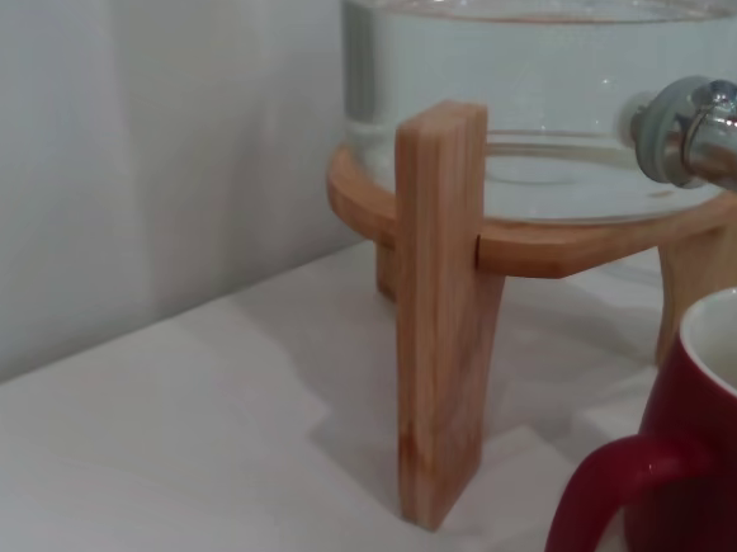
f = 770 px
Let me know the depth of the faucet at (716, 133). Give it in millimeters.
The photo places the faucet at (716, 133) at a depth of 217 mm.
distance from camera to the spot at (300, 13) in millimeters?
The z-distance from the camera to the spot at (300, 13) is 398 mm.
Checking: how far is the spot at (47, 519) from my camera right now in millimeters?
From the lens, the spot at (47, 519) is about 277 mm away.
How far away from the viewer does the spot at (655, 164) sit in millimeters?
Measured from the camera, the spot at (655, 164) is 231 mm away.
Am I right that the spot at (244, 202) is closer to the camera than the spot at (78, 433), or not?
no
